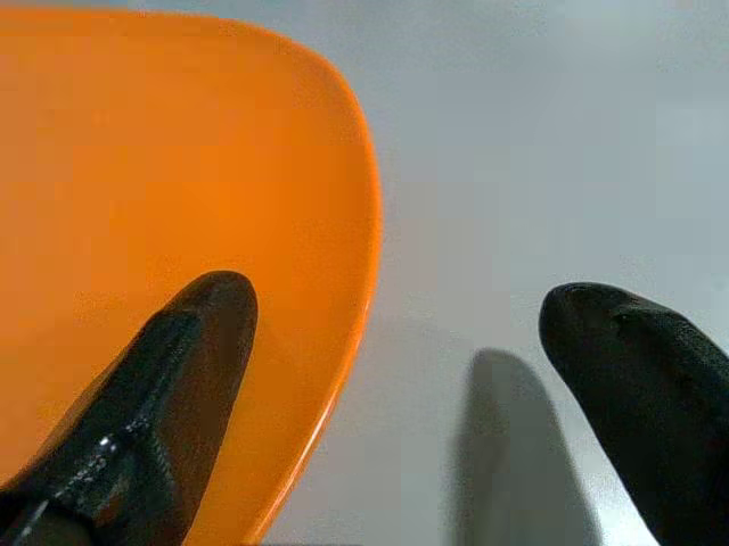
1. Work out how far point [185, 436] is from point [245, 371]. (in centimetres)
That's roughly 2.7 cm.
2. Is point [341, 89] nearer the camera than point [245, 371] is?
Nope
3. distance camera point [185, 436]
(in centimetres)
Approximately 6.6 cm.
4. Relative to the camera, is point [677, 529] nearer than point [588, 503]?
Yep
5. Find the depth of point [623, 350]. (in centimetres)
7.5 cm from the camera.
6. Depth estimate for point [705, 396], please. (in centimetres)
The depth is 6.1 cm.
